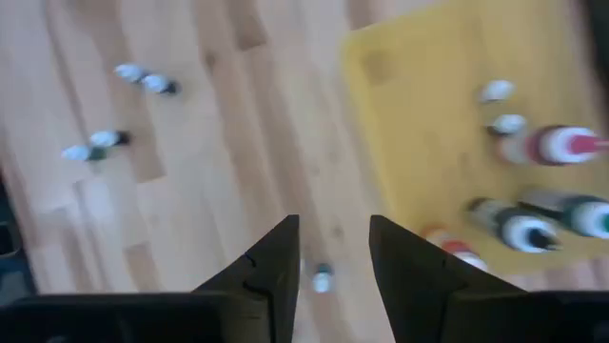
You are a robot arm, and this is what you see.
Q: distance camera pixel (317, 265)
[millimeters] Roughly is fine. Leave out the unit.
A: 366
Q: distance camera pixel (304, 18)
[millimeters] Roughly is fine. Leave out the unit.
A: 349
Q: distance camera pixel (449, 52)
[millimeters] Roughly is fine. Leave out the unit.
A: 330
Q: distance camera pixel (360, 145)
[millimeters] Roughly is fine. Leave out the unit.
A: 350
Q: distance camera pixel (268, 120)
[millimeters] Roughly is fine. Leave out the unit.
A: 362
